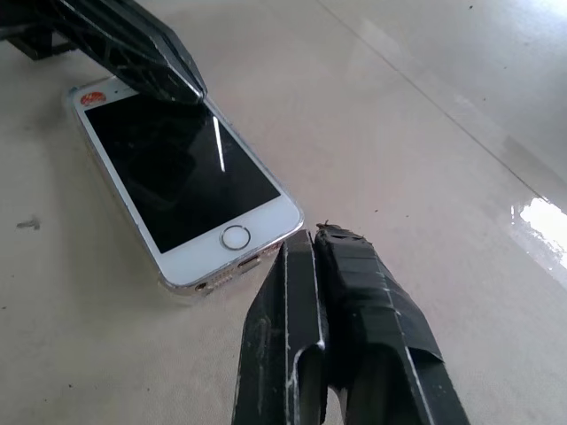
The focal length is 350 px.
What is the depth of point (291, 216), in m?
0.14
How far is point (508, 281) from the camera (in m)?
0.15
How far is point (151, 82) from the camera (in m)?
0.15
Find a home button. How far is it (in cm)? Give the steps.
Pixel: (235, 238)
Edge pixels: (221, 237), (250, 237)
Apparent size = 250 - 221 = 29 px
True size ~ 1.1 cm
Distance = focal length * true size / apparent size = 350 * 1.1 / 29 = 13.3 cm
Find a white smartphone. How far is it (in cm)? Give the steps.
Pixel: (207, 207)
Edge pixels: (121, 198), (238, 135)
Apparent size = sqrt((238 - 121)**2 + (198 - 135)**2) = 133 px
True size ~ 5.7 cm
Distance = focal length * true size / apparent size = 350 * 5.7 / 133 = 15.0 cm
